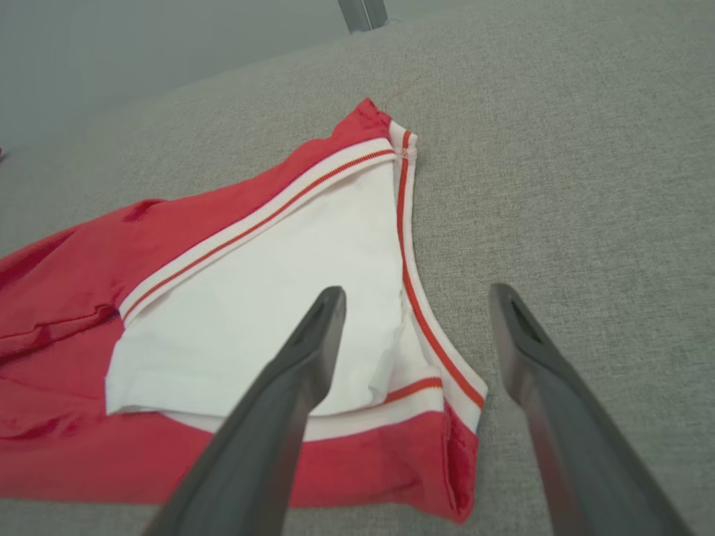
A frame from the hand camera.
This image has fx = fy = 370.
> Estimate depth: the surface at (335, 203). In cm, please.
20.4 centimeters.
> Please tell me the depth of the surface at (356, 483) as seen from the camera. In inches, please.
5.4 inches.
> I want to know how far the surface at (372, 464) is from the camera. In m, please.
0.138 meters.
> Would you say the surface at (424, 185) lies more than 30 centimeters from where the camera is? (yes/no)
No.
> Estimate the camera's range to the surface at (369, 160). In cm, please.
20.0 centimeters.
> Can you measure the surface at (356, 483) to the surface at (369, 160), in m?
0.153 meters.
